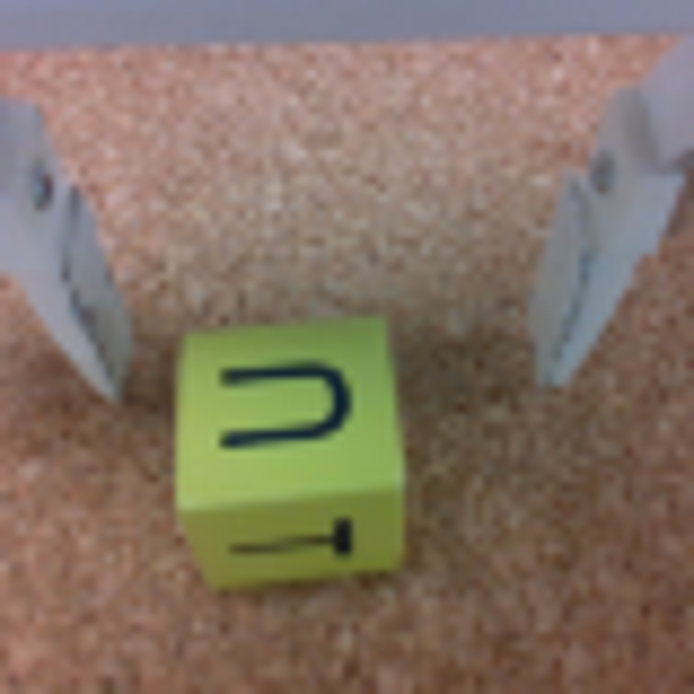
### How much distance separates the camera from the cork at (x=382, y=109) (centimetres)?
24.2cm or so.

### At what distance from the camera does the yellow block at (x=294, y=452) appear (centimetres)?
Looks like 14.5cm.

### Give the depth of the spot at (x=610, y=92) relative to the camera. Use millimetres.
Close to 245mm.

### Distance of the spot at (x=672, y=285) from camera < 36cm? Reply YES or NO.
YES

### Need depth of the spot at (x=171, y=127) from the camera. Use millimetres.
I'd say 236mm.

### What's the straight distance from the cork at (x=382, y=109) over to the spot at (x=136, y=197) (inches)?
About 2.7in.

